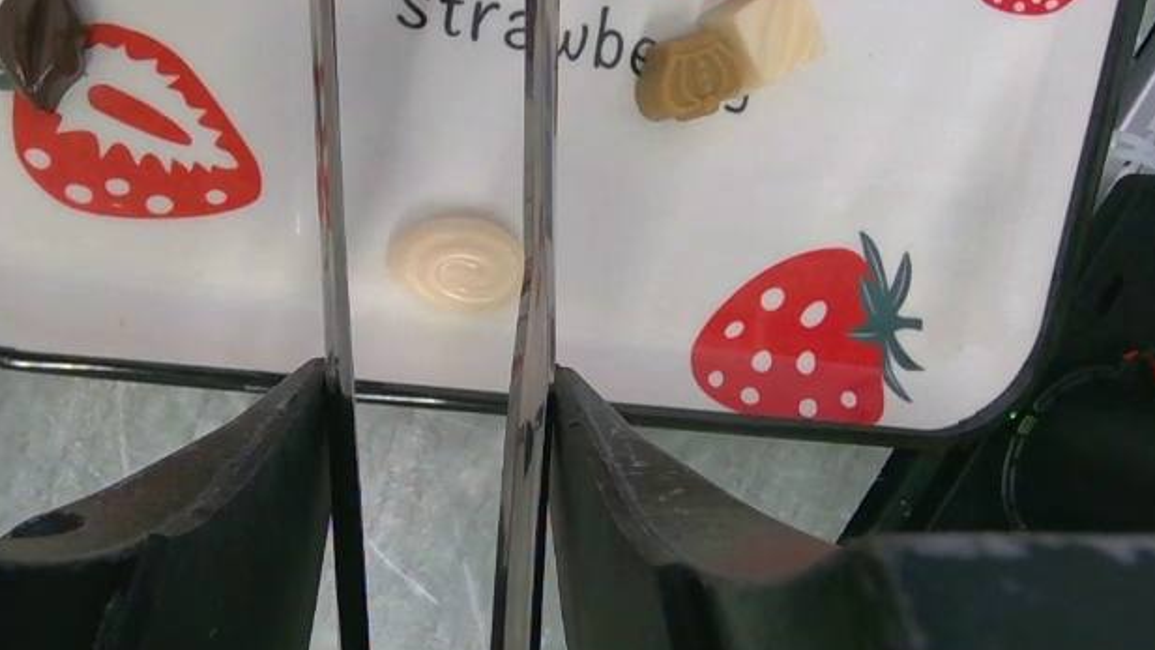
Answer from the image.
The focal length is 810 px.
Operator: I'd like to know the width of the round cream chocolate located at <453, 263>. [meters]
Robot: That'd be about 0.026 meters.
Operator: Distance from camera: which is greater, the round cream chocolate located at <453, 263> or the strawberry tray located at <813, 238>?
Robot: The strawberry tray lies farther out.
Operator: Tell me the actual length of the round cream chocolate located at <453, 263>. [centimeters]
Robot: My estimate is 3.7 centimeters.
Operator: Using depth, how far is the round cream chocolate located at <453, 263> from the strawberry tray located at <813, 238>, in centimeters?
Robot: ~11.8 centimeters
